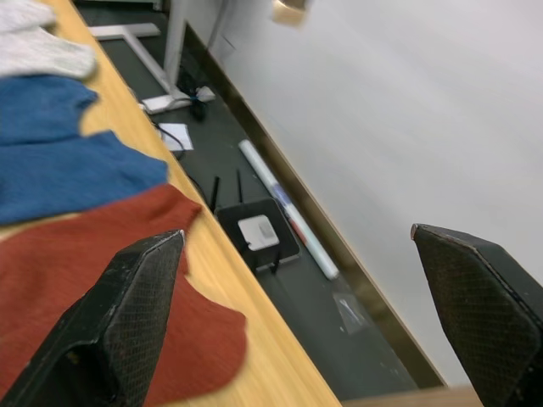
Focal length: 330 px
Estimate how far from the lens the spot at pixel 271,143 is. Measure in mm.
~1217 mm

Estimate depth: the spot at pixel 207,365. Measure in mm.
~226 mm

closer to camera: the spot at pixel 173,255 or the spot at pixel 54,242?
the spot at pixel 173,255

